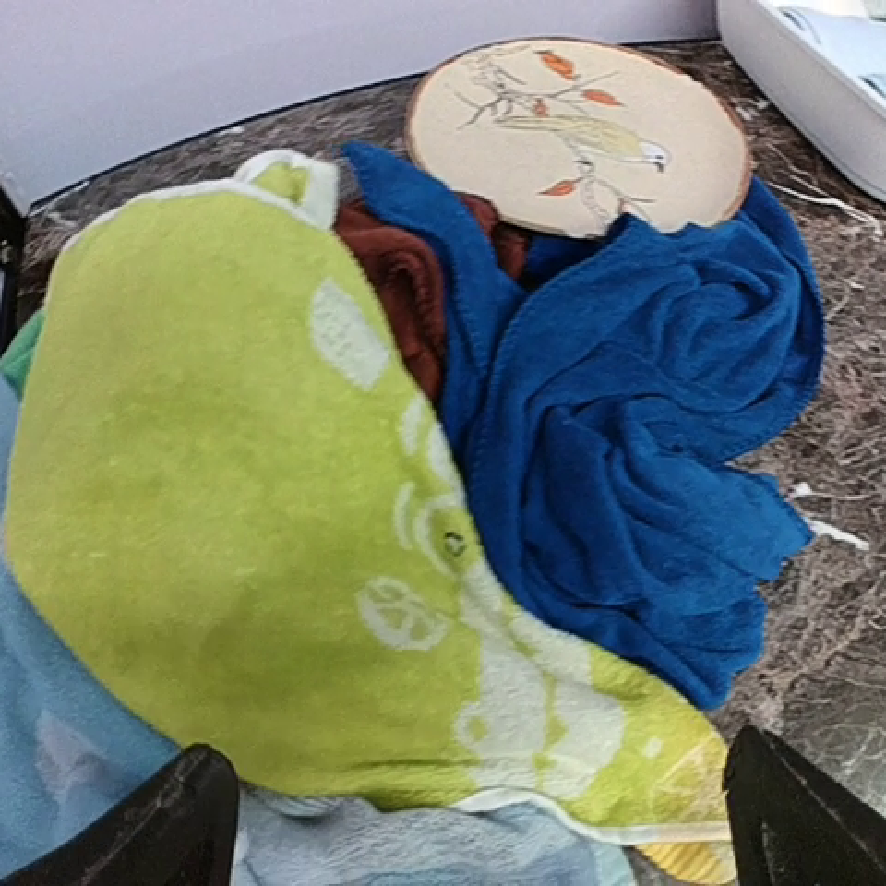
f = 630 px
The way the brown towel near <401, 277> must go, vertically in the frame, to land at the oval floral disc is up.
Considering the yellow-green towel near <244, 536> and the pale blue towel near <4, 739>, the object closer to the gripper's fingertips is the yellow-green towel.
If the robot picked up the oval floral disc, it would carry it to the brown towel near <401, 277> by moving it to the left in the frame.
The answer for where the royal blue towel near <632, 425> is vertically in the image relative to the pale blue towel near <4, 739> is up.
In this picture, the yellow-green towel near <244, 536> is positioned, with respect to the royal blue towel near <632, 425>, to the left.
Compared with the yellow-green towel near <244, 536>, the oval floral disc is, in distance from the camera, farther.
toward the royal blue towel near <632, 425>, the camera-relative depth direction for the oval floral disc: closer
